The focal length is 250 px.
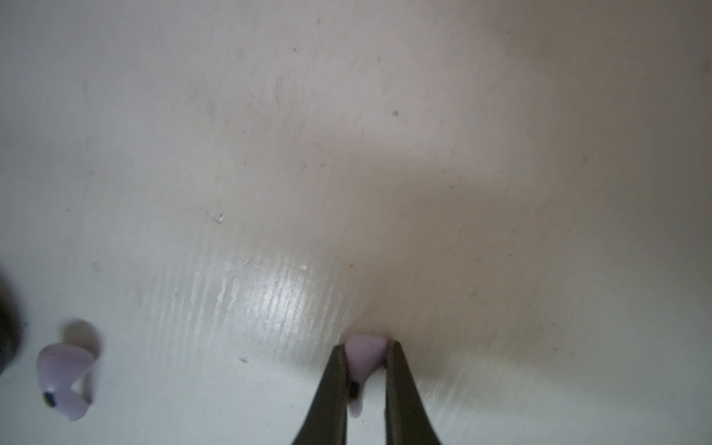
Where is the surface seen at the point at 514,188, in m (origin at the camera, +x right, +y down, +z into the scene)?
(0.051, -0.009, 0.086)

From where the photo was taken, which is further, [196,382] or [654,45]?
[196,382]

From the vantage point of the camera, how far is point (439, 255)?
91 mm

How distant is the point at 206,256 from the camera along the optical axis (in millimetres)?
90

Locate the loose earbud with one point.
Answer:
(65,375)

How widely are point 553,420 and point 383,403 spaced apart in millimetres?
85

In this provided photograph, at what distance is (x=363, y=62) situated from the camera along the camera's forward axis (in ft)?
0.258

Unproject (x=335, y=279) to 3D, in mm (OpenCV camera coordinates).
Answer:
(-11, 22, 93)

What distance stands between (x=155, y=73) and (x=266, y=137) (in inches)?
1.52

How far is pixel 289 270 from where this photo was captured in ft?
0.302

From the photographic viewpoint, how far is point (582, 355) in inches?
3.79

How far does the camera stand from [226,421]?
103 mm

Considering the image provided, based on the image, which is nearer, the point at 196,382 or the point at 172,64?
the point at 172,64

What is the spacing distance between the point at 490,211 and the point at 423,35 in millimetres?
58

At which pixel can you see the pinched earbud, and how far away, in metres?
(364,356), 0.090 metres

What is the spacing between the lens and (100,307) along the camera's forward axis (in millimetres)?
94

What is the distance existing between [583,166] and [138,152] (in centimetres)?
15.0

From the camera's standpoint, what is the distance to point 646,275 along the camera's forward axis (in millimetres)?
90
